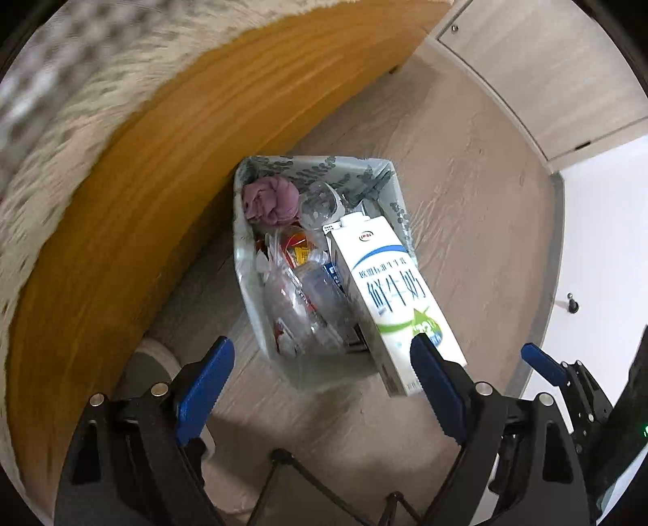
<question>Estimate the camera's range to point <216, 207>.
(a) 20.6 inches
(b) 12.6 inches
(c) 33.6 inches</question>
<answer>(b)</answer>
<question>How far does the camera sit from point <418, 97>?
(a) 13.5 inches
(b) 24.3 inches</question>
<answer>(b)</answer>
<question>Tell me the distance from the viewpoint to point <488, 108>.
(a) 18.5 inches
(b) 28.0 inches</question>
<answer>(b)</answer>
<question>Is point <267, 135> nearer the camera than point <269, 67>, or is it the reverse?
(a) point <267, 135>
(b) point <269, 67></question>
<answer>(b)</answer>
<question>How far off is point <269, 67> from point <488, 108>?
(a) 42.2 inches
(b) 22.8 inches</question>
<answer>(a)</answer>
